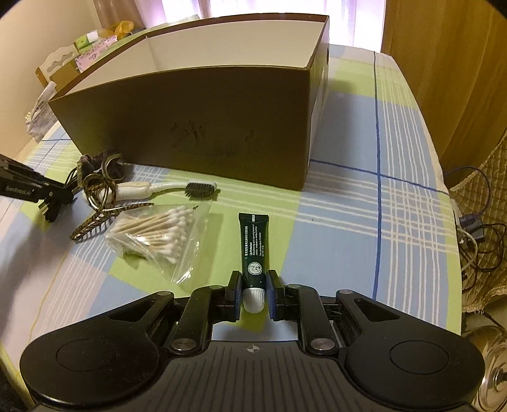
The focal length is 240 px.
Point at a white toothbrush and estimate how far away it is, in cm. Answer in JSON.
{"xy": [165, 188], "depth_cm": 23.4}
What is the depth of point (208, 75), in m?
0.140
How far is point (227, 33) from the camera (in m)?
0.303
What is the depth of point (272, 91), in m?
0.138
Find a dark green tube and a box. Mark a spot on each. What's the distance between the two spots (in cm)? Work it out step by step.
Dark green tube: pixel (253, 247), depth ≈ 17.0 cm
Box: pixel (206, 126), depth ≈ 18.4 cm
Offset in the image plane ≈ 10.5 cm
Depth offset = 18.4 - 17.0 = 1.4 cm
Distance = √(offset in the image plane² + depth offset²) = √(10.5² + 1.4²) = 10.6 cm
